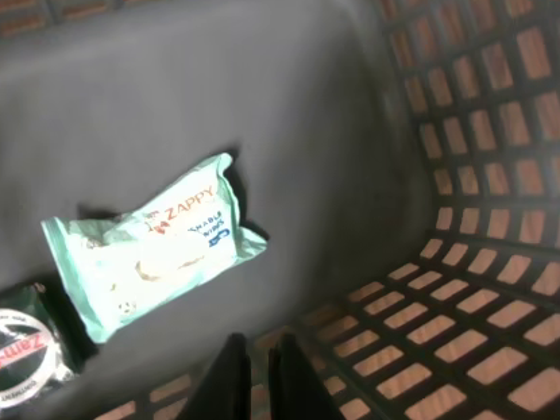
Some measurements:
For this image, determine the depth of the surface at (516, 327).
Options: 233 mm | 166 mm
233 mm
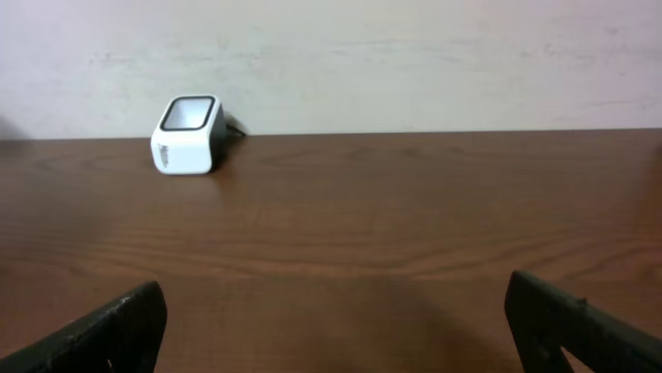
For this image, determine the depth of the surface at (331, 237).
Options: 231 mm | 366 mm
366 mm
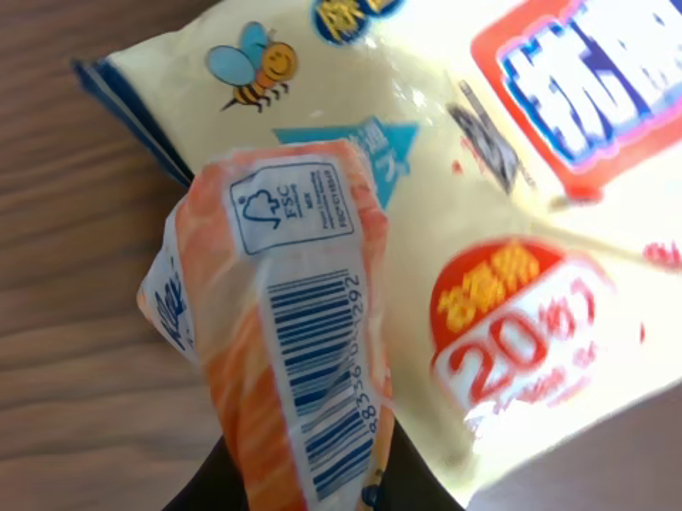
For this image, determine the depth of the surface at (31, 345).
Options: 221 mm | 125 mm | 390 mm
125 mm
